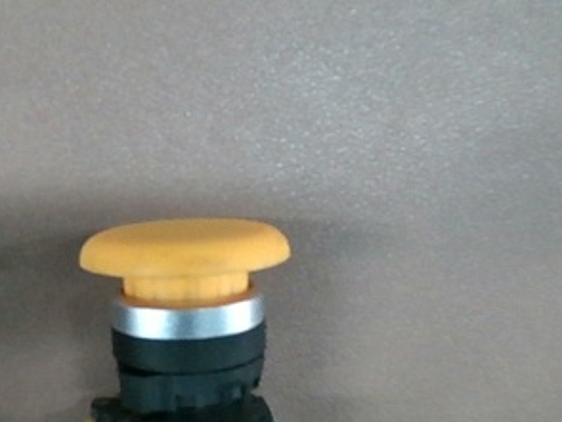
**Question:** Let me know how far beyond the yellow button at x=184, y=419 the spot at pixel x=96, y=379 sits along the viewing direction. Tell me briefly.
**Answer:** Around 2 cm, I think.

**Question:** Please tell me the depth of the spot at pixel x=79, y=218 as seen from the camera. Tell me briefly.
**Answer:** Maybe 15 cm.

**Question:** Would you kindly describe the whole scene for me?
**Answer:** A yellow mushroom-head button with a metallic silver ring and a black lower body stands out in the lower left part of the view, with its bottom cut off by the edge of the photo. Behind it is a plain greyish-brown surface with a slightly speckled sheen and some soft shadows. The rest of the view is empty.

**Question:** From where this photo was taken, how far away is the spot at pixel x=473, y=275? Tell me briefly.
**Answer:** 16 cm, roughly.

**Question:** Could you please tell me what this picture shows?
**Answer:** The picture shows a yellow mushroom-shaped push button with a silver collar and a black base, seen from the side against a plain greyish-brown surface.

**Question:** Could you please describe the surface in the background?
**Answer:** It is a plain, greyish-brown surface with a slightly speckled sheen.

